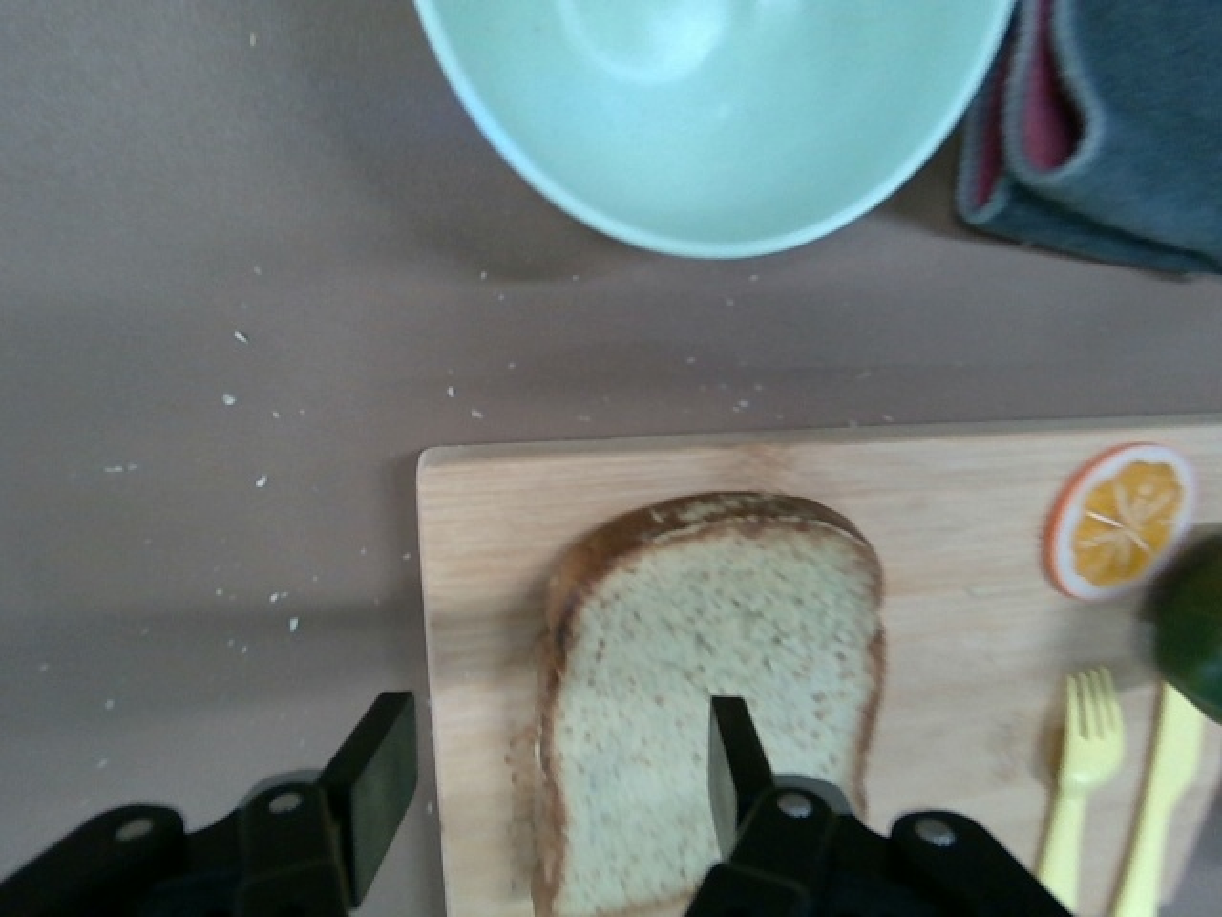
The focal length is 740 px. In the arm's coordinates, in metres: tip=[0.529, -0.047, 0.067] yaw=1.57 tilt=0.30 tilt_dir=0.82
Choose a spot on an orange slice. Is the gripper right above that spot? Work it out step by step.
Orange slice: pixel (1121, 514)
Spot straight below the gripper: (535, 613)
Gap right in the picture ≈ 0.200 m
Gap up in the picture ≈ 0.010 m
Picture right, in the arm's axes = (cos(yaw), sin(yaw)) = (cos(1.57), sin(1.57)) = (0.001, 1.000)
Picture up, in the arm's axes = (-sin(yaw), cos(yaw)) = (-1.000, 0.001)
Move = gap right * picture right + gap up * picture up = 0.200 * (0.001, 1.000) + 0.010 * (-1.000, 0.001) = (-0.010, 0.200) m
Target = tip + move = (0.529, -0.047) + (-0.010, 0.200) = (0.519, 0.153) m
Length of the move = sqrt((-0.010)^2 + 0.200^2) = 0.200 m
Lined up (within 0.02 m)? 0.200 >= 0.02, so no
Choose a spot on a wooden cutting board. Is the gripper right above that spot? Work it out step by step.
Wooden cutting board: pixel (951, 501)
Spot straight below the gripper: (535, 613)
Gap right in the picture ≈ 0.135 m
Gap up in the picture ≈ 0.020 m
Picture right, in the arm's axes = (cos(yaw), sin(yaw)) = (cos(1.57), sin(1.57)) = (0.001, 1.000)
Picture up, in the arm's axes = (-sin(yaw), cos(yaw)) = (-1.000, 0.001)
Move = gap right * picture right + gap up * picture up = 0.135 * (0.001, 1.000) + 0.020 * (-1.000, 0.001) = (-0.020, 0.135) m
Target = tip + move = (0.529, -0.047) + (-0.020, 0.135) = (0.509, 0.088) m
Length of the move = sqrt((-0.020)^2 + 0.135^2) = 0.136 m
Lined up (within 0.02 m)? 0.136 >= 0.02, so no
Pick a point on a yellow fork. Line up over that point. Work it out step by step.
Yellow fork: pixel (1093, 755)
Spot straight below the gripper: (535, 613)
Gap right in the picture ≈ 0.207 m
Gap up in the picture ≈ -0.088 m
Picture right, in the arm's axes = (cos(yaw), sin(yaw)) = (cos(1.57), sin(1.57)) = (0.001, 1.000)
Picture up, in the arm's axes = (-sin(yaw), cos(yaw)) = (-1.000, 0.001)
Move = gap right * picture right + gap up * picture up = 0.207 * (0.001, 1.000) + (-0.088) * (-1.000, 0.001) = (0.088, 0.207) m
Target = tip + move = (0.529, -0.047) + (0.088, 0.207) = (0.617, 0.160) m
Length of the move = sqrt(0.088^2 + 0.207^2) = 0.225 m
Lined up already (within 0.02 m)? 0.225 >= 0.02, so no
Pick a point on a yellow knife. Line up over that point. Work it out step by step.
Yellow knife: pixel (1177, 730)
Spot straight below the gripper: (535, 613)
Gap right in the picture ≈ 0.256 m
Gap up in the picture ≈ -0.092 m
Picture right, in the arm's axes = (cos(yaw), sin(yaw)) = (cos(1.57), sin(1.57)) = (0.001, 1.000)
Picture up, in the arm's axes = (-sin(yaw), cos(yaw)) = (-1.000, 0.001)
Move = gap right * picture right + gap up * picture up = 0.256 * (0.001, 1.000) + (-0.092) * (-1.000, 0.001) = (0.092, 0.256) m
Target = tip + move = (0.529, -0.047) + (0.092, 0.256) = (0.621, 0.209) m
Length of the move = sqrt(0.092^2 + 0.256^2) = 0.272 m
Lined up already (within 0.02 m)? 0.272 >= 0.02, so no
